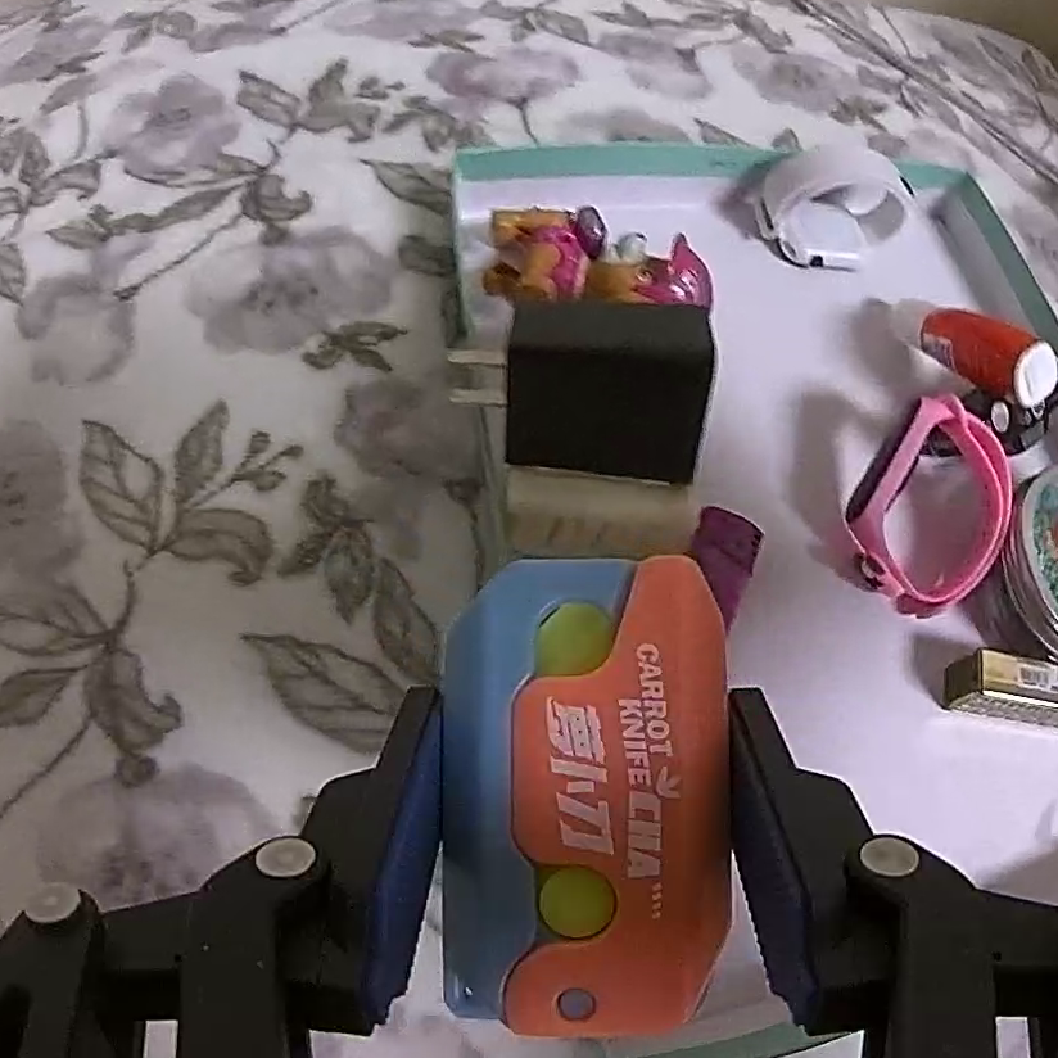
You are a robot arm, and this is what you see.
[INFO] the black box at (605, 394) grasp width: 4.9 centimeters
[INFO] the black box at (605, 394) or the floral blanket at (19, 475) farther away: The floral blanket
